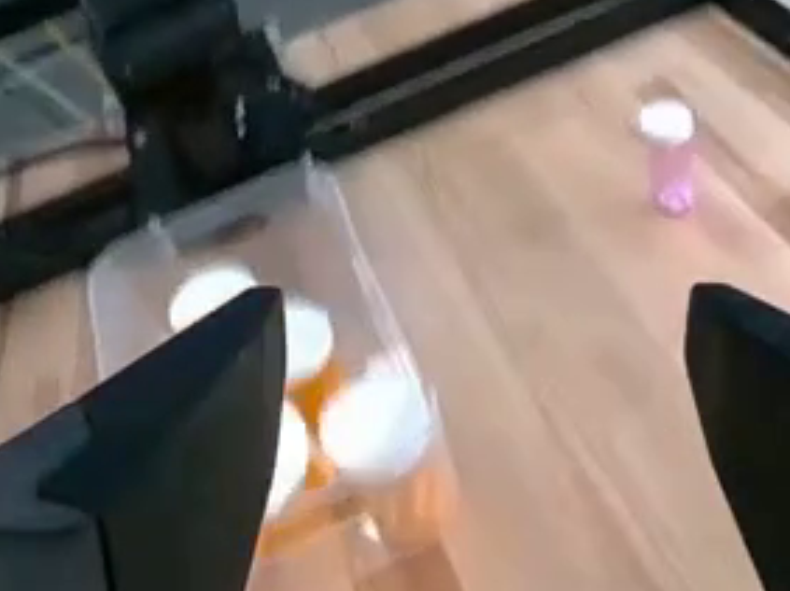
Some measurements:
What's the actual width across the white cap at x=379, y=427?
47 millimeters.

